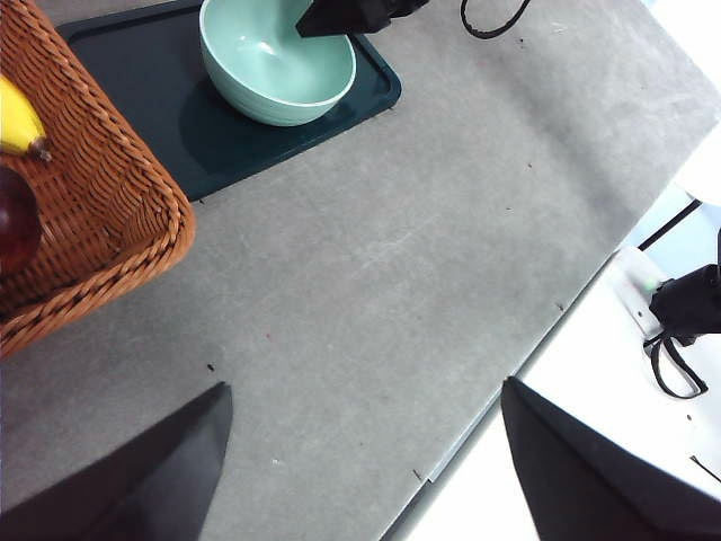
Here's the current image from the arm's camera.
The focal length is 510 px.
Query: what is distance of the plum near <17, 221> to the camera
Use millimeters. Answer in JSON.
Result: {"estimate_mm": 266}
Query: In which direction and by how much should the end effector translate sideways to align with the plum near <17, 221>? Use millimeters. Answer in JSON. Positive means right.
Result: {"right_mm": -183}
